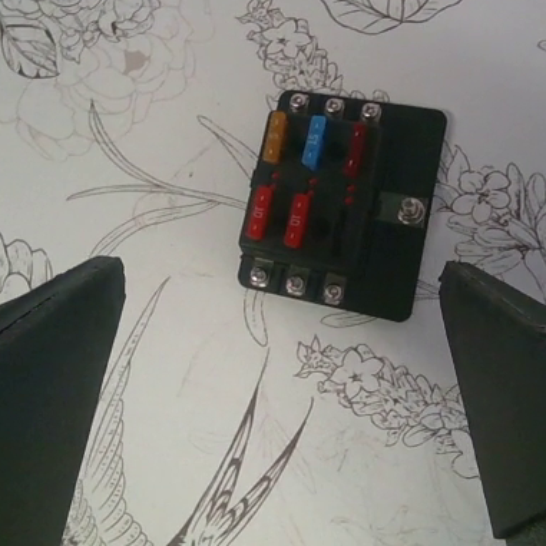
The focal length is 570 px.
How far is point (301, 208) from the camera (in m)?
0.203
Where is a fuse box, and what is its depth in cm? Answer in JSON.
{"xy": [344, 176], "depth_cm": 21.2}
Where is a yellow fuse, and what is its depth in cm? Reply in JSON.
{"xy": [274, 144], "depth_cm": 21.2}
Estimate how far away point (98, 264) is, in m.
0.132
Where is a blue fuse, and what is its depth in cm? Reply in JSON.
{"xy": [318, 122], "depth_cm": 20.9}
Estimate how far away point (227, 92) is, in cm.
25.3
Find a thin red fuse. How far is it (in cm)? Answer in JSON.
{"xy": [303, 201], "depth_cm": 20.3}
